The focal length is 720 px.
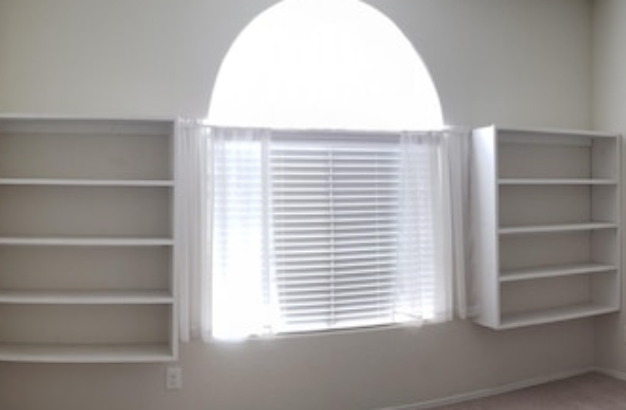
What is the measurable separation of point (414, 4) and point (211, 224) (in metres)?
2.02

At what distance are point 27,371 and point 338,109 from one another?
2466mm

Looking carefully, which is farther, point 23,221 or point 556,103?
point 556,103

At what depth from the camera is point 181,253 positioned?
397 centimetres

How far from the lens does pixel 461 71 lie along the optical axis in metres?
4.98

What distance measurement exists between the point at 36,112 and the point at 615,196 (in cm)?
397

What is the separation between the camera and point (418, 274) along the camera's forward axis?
4.64 m

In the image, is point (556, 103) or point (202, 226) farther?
point (556, 103)

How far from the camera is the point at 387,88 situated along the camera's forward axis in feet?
16.2

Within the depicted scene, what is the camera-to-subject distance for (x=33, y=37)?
13.6 feet

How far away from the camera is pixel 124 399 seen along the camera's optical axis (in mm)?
4096

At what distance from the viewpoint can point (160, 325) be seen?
4.16 m

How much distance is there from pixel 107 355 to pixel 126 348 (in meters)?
0.24

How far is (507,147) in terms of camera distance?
5.15 meters

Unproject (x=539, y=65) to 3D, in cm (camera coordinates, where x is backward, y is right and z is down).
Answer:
(-534, 168, -102)

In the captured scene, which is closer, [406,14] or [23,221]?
[23,221]

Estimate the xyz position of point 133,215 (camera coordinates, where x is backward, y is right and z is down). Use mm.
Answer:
(-4184, -1024, 68)

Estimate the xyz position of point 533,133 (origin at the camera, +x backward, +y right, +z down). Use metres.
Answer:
(-5.02, 1.55, -0.49)

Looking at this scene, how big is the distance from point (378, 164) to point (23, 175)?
6.83 feet

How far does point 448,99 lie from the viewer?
4.90m

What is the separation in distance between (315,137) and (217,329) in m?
1.31
